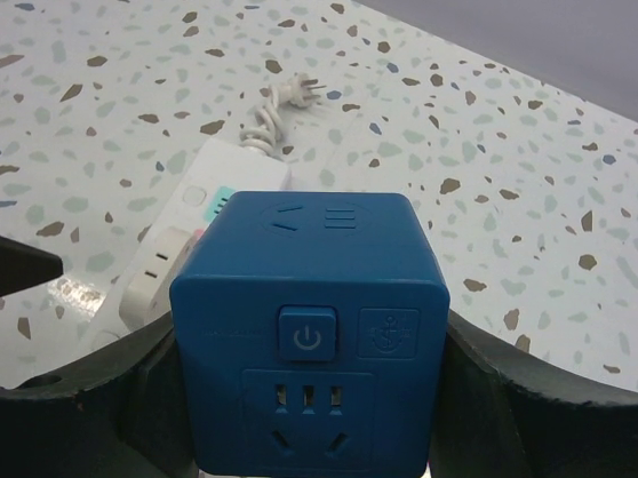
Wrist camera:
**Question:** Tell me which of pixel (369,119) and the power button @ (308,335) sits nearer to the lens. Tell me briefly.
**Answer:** The power button @ (308,335), it seems.

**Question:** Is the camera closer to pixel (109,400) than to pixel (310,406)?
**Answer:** yes

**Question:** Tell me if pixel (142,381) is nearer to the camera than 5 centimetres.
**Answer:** no

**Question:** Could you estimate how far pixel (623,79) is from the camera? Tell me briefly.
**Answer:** Maybe 50.0 centimetres.

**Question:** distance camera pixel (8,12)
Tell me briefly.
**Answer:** The camera is 45.7 centimetres from pixel (8,12).

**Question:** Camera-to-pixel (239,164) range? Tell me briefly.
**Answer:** Roughly 36.8 centimetres from the viewpoint.

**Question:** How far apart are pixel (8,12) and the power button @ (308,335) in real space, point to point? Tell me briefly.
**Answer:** 54.3 centimetres

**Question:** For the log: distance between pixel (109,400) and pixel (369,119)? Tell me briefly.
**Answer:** Around 41.5 centimetres, point to point.

